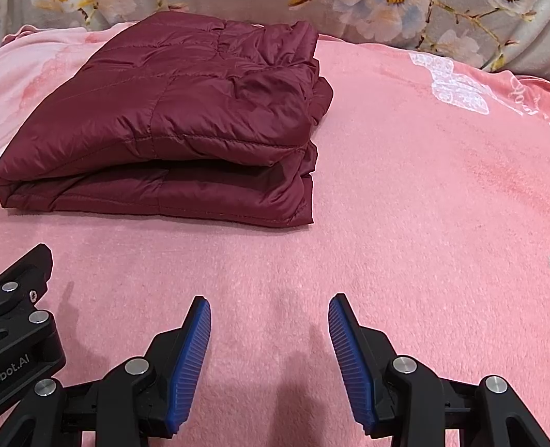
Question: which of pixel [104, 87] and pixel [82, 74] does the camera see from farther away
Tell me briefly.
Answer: Pixel [82, 74], by depth.

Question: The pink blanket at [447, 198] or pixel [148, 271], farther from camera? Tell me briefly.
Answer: That's the pink blanket at [447, 198].

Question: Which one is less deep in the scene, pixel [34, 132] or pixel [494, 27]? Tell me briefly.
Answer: The closer one is pixel [34, 132].

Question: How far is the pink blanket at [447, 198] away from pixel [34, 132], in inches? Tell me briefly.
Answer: Somewhere around 12.7 in.

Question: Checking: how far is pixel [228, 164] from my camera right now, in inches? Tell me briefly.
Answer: It's roughly 7.7 in from the lens.

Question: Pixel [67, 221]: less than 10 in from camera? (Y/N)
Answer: Y

